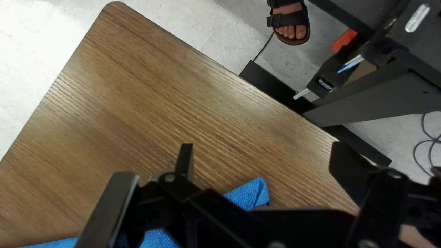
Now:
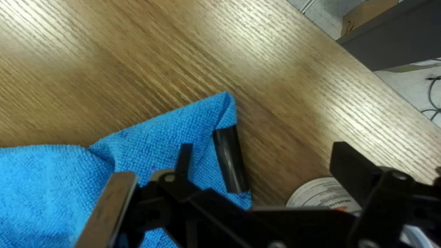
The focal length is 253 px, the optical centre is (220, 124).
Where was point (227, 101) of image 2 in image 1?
[262, 188]
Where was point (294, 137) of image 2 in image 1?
hidden
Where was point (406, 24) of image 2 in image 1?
[383, 92]
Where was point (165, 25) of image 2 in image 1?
[211, 137]
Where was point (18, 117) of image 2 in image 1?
hidden
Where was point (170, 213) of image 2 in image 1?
on the gripper
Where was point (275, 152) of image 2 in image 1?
hidden
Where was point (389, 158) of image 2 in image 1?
hidden
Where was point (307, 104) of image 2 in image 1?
[318, 183]
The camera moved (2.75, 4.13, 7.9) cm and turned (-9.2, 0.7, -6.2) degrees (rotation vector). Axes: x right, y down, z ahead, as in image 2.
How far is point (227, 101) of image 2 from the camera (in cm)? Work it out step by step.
Match in image 1: (262, 188)
Lens distortion: small
Without the rotation = (262, 188) rotated by (9.2, -0.7, 6.2) degrees = (253, 150)
Disparity in y = 150 − 101 = 49 px
Pixels from centre = 150 − 124 = 26 px
Depth = (focal length × move down − pixels from centre × move ahead) ÷ disparity = (253 × 4.13 − 26 × 7.9) ÷ 49 = (1044.89 − 205.4) ÷ 49 = 839.49 ÷ 49 = 17.1 cm
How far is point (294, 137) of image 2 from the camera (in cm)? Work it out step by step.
Match in image 1: hidden, so can't triangulate
Depth ≈ 18.0 cm
